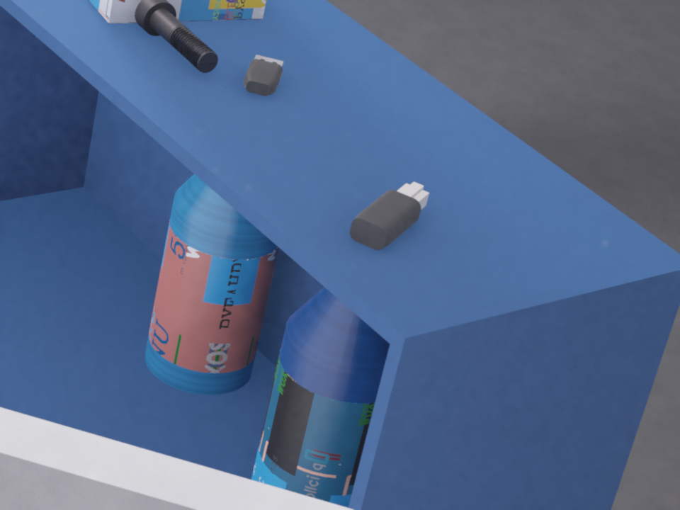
**the bottle at column 209, row 295 or the plug at column 389, row 216 nearer to camera**
plug

**the spot at pixel column 202, row 412 or the spot at pixel column 464, row 38 nearer to camera**
spot at pixel column 202, row 412

**the spot at pixel column 13, row 137 or the bolt at column 175, row 33 nearer to camera**
bolt at column 175, row 33

